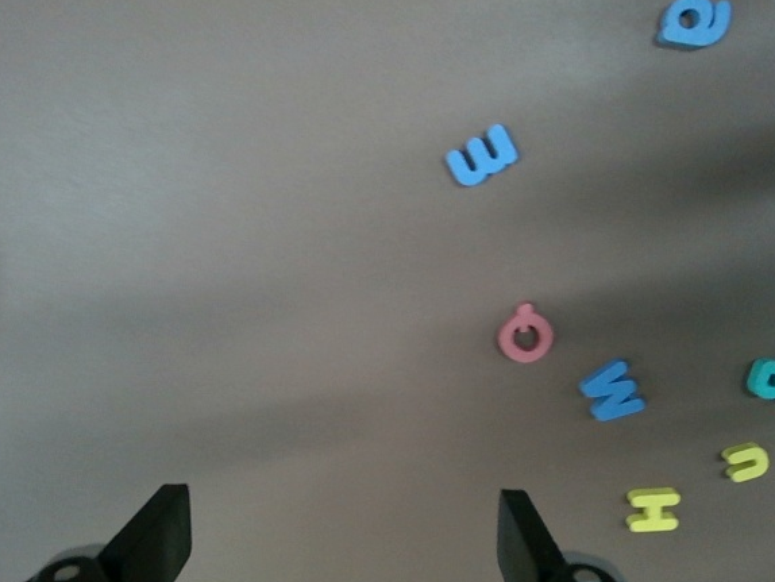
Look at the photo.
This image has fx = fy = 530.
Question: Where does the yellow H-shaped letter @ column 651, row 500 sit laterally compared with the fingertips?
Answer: right 7.9 inches

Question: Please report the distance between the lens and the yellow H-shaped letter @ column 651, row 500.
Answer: 14.3 inches

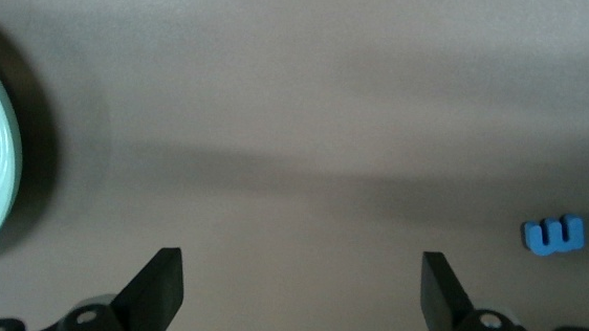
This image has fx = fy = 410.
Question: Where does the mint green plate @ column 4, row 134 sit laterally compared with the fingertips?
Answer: left 7.2 inches

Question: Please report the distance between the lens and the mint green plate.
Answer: 9.5 inches

